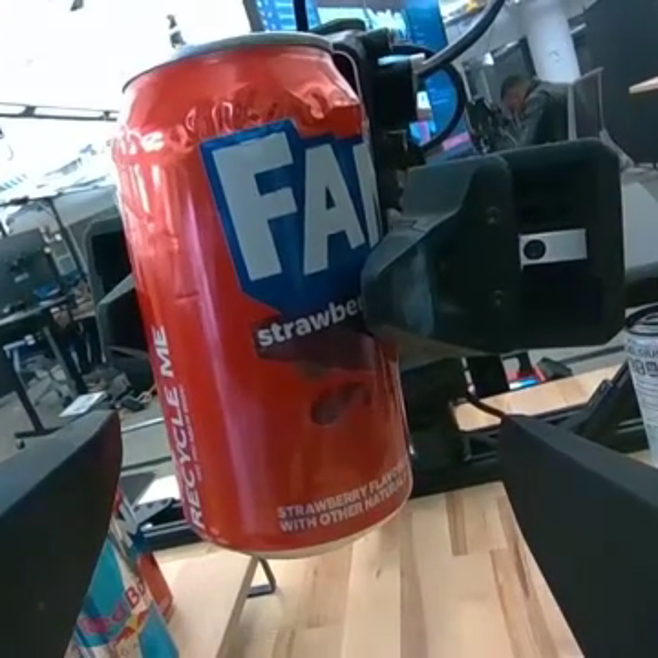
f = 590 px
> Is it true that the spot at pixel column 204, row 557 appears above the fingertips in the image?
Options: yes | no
no
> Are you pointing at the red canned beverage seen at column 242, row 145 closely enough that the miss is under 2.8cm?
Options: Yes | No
No
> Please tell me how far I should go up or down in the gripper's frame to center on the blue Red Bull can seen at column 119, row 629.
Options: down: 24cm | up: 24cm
down: 24cm
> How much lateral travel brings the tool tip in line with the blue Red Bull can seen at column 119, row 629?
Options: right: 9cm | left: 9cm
left: 9cm
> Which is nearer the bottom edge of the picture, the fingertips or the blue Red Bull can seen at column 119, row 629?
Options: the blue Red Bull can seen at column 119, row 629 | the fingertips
the blue Red Bull can seen at column 119, row 629
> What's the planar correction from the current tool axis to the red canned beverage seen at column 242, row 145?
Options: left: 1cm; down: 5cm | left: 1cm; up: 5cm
left: 1cm; up: 5cm
